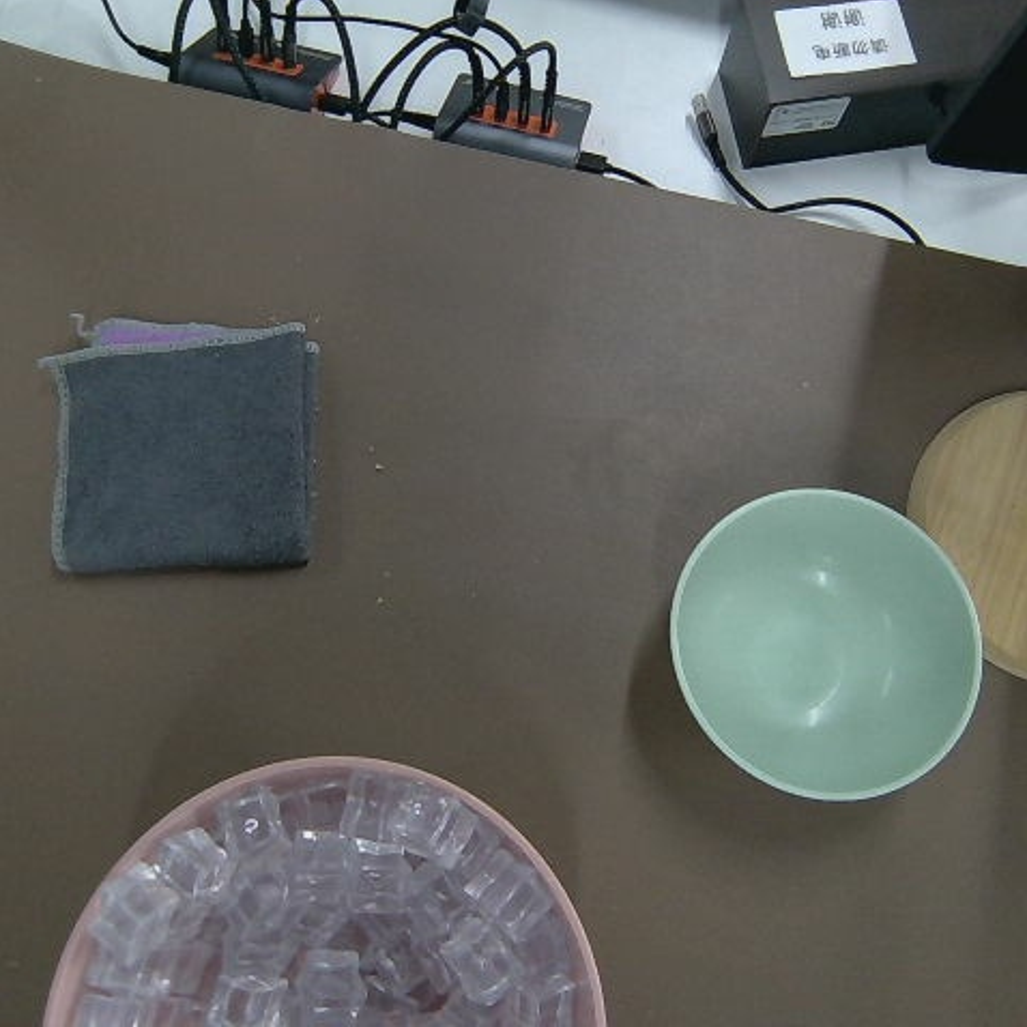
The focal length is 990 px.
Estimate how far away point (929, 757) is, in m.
0.42
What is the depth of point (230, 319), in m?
0.52
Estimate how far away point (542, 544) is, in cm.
49.5
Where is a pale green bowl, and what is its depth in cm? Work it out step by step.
Location: (826, 634)
Edges: (826, 490), (826, 798)
Span in the image = 798 − 490 = 308 px
True span ≈ 13.3 cm
Depth = focal length × true span ÷ span in the image = 990 × 13.3 ÷ 308 = 42.8 cm
